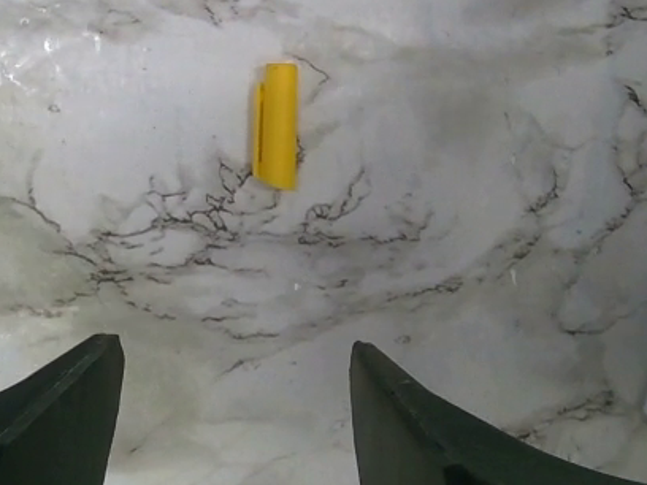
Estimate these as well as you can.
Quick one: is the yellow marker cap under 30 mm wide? Yes
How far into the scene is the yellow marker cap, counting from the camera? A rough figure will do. Around 208 mm
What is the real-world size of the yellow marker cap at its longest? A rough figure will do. Around 40 mm
